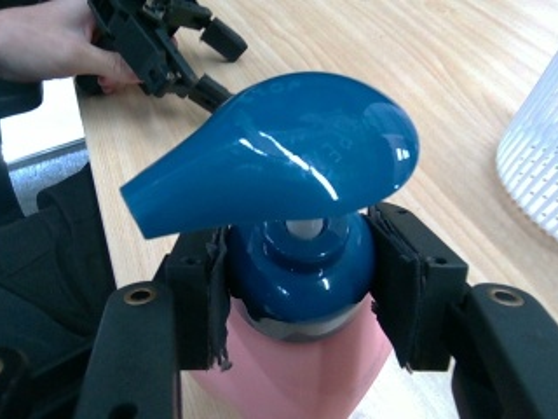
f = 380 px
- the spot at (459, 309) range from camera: 73 mm
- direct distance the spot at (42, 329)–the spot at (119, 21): 215 mm
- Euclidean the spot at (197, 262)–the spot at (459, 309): 51 mm
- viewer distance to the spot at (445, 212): 265 mm
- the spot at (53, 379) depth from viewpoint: 60 mm
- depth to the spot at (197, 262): 73 mm
